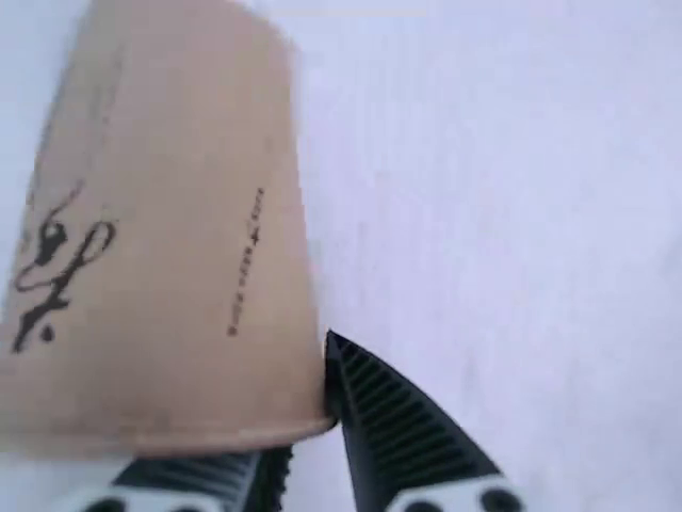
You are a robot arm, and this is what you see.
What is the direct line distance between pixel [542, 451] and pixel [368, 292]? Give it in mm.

about 67 millimetres

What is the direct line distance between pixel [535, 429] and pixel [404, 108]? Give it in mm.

about 100 millimetres

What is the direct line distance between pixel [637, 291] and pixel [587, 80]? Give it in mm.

about 59 millimetres

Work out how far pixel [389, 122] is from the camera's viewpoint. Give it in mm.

about 142 millimetres

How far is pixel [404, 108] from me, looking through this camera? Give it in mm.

about 141 millimetres

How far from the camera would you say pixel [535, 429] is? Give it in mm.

about 138 millimetres

